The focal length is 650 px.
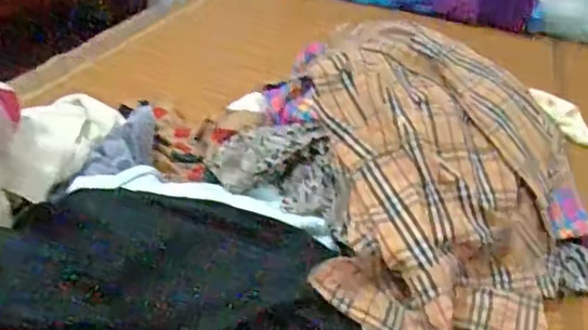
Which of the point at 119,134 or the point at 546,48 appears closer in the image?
the point at 119,134

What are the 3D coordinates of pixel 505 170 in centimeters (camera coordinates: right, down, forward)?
(24.5, 0.6, 73.9)

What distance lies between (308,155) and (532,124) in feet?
0.919

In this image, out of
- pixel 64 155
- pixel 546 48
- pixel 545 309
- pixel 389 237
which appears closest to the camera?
pixel 389 237

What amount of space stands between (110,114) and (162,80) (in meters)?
0.350

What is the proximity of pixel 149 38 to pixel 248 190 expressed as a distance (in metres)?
0.582

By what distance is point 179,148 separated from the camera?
0.935 m

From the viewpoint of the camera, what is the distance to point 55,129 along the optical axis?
0.830 metres

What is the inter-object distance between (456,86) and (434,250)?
9.53 inches

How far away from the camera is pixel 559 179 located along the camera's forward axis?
0.831 m

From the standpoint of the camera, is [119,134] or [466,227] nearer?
[466,227]

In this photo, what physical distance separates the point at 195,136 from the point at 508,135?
0.430 m

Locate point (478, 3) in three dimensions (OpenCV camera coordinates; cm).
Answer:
(51.7, -45.2, 180.4)

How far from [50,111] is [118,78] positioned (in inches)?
14.83

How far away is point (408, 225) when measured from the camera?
0.646 metres

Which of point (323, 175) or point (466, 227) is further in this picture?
point (323, 175)

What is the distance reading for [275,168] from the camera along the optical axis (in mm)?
780

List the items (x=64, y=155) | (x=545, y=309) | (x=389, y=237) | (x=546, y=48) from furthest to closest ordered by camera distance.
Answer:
(x=546, y=48) > (x=64, y=155) > (x=545, y=309) > (x=389, y=237)

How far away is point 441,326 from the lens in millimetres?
608

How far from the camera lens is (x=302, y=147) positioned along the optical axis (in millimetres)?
778

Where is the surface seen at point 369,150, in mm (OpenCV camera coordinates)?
(83, -15, 707)

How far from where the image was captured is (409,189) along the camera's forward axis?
2.195ft

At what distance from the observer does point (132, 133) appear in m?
0.854
